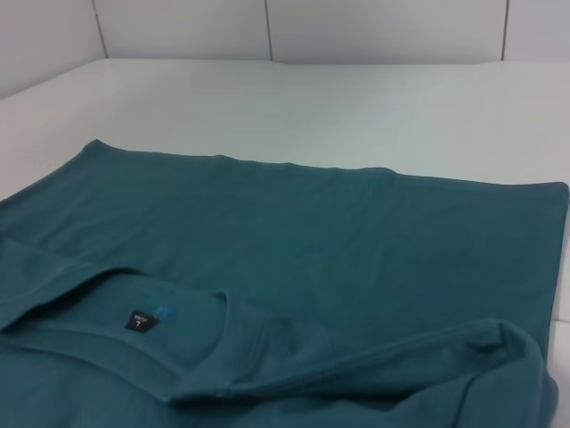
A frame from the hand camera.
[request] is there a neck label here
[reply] Yes
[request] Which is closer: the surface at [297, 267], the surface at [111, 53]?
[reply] The surface at [297, 267]
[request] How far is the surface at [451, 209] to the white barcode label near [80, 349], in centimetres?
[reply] Not found
